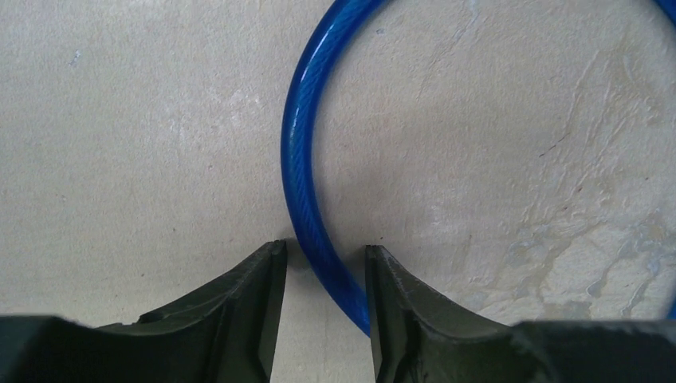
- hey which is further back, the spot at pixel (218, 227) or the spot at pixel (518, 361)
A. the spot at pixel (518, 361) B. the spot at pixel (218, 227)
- B
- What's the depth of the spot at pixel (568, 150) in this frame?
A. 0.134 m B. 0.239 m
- A
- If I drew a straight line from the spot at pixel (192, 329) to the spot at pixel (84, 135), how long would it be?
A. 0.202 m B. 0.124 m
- B
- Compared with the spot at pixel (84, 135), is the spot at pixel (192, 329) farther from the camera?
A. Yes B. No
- B
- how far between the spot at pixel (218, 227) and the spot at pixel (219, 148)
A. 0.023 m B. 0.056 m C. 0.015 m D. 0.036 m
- D
